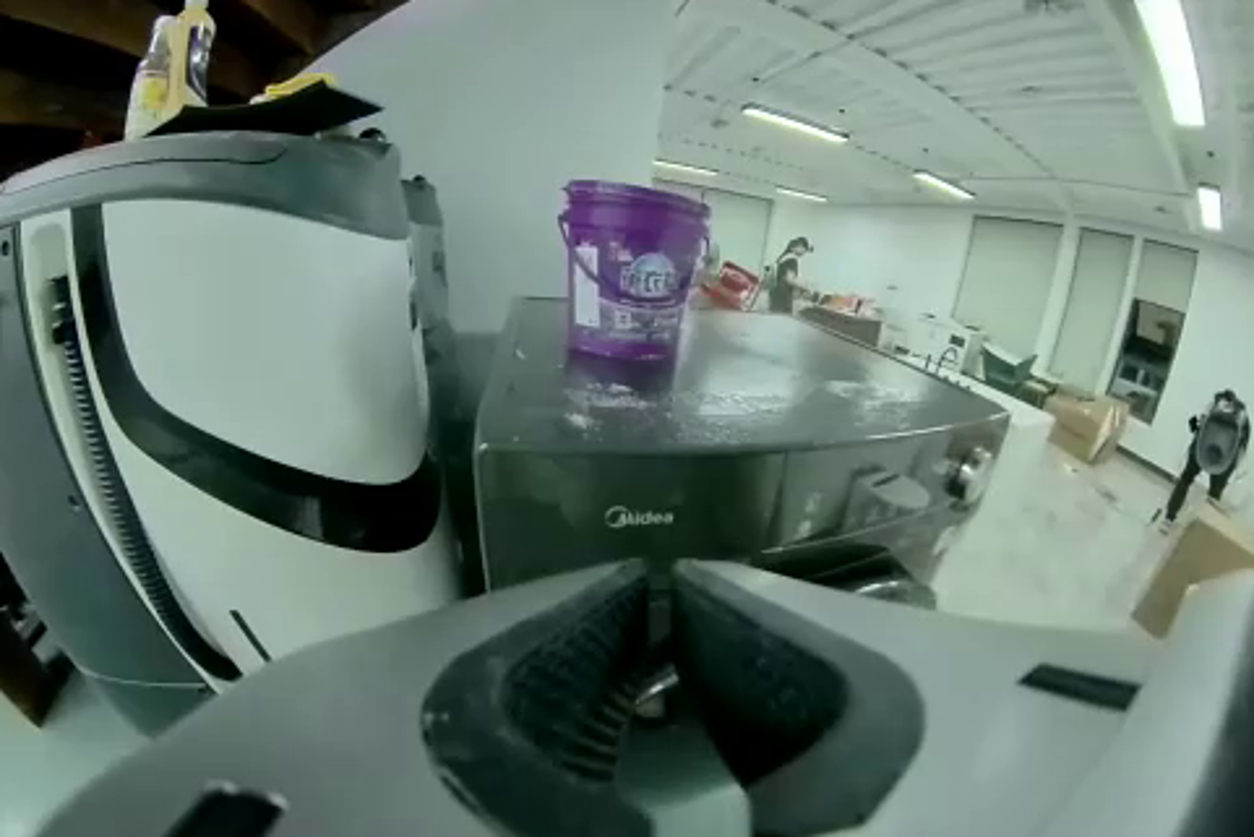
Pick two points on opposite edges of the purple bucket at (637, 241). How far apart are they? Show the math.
Real size ~ 13.2 cm
Edges: (569, 261), (689, 285)
Size in the image = sqrt((689 - 569)**2 + (285 - 261)**2) = 122 px
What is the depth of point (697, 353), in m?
0.481
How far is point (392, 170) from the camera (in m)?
0.433
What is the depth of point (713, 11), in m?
2.002
